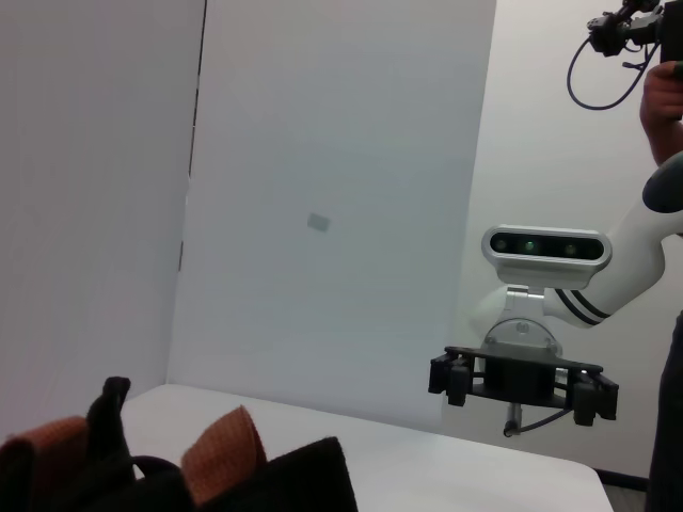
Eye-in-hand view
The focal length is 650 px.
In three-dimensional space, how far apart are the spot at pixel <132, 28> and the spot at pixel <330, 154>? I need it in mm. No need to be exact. 302
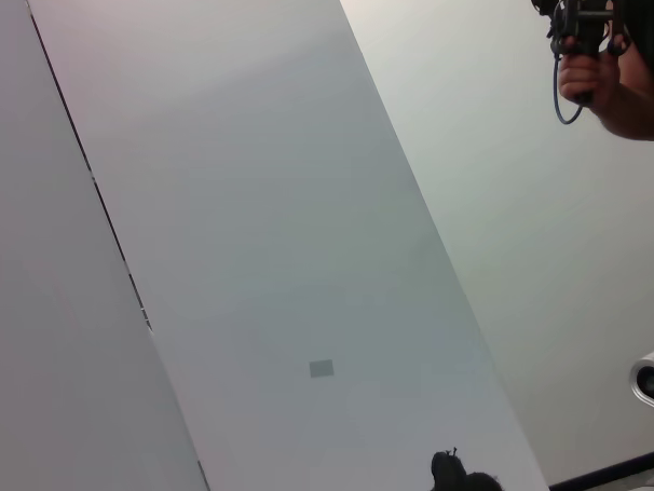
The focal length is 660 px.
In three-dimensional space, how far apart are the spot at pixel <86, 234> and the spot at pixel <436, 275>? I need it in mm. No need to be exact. 460
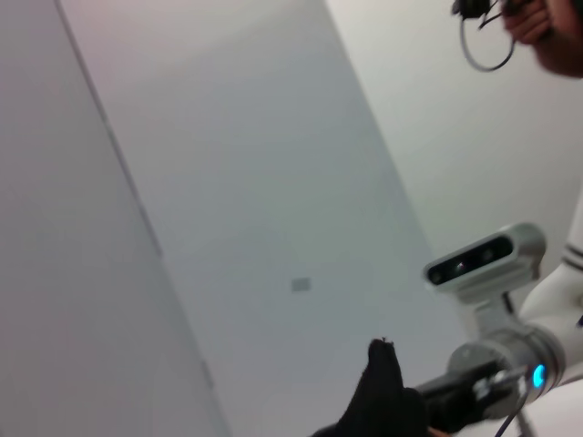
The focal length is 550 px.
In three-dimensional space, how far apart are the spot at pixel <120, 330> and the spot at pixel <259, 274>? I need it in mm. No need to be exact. 237
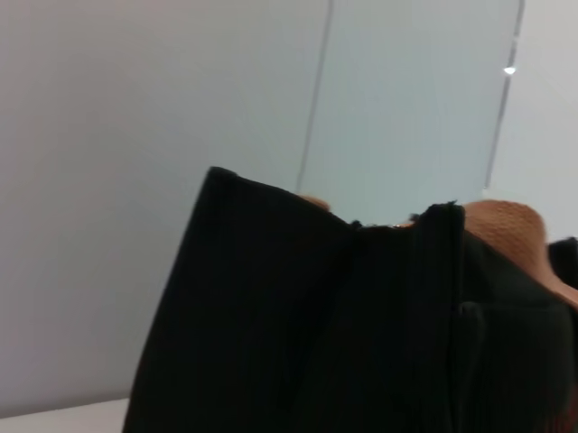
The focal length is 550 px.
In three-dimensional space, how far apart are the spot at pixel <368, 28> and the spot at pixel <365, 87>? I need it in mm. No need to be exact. 63
